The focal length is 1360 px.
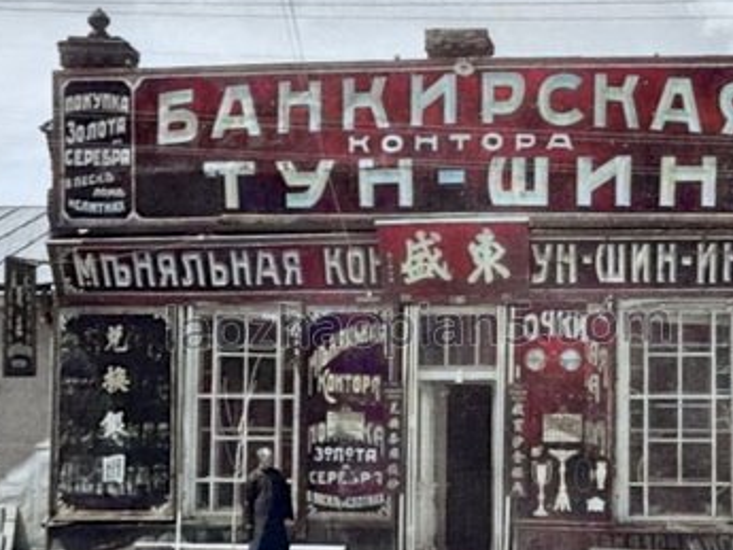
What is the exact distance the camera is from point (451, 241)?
1758 cm

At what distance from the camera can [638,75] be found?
57.5 feet

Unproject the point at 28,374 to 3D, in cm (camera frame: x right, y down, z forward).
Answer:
(-460, 136, 1868)

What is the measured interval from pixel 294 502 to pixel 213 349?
2.36 metres

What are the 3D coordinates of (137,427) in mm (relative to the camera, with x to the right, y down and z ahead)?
(-3079, 2056, 18315)

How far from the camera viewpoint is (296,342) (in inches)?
711

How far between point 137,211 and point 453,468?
5545 millimetres

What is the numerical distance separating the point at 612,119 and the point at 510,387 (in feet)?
12.1

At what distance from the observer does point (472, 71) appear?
17827 mm

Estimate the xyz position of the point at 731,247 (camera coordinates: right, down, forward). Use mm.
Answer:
(4657, -355, 17189)

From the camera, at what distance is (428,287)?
17.7 metres

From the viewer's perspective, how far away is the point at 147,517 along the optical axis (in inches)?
713

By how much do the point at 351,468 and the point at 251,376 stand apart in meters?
1.84

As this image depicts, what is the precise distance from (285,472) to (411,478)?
1704mm

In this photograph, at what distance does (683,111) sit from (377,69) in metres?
4.02

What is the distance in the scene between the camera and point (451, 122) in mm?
17875

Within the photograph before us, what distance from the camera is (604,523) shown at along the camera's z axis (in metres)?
17.1

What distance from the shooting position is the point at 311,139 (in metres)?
18.2
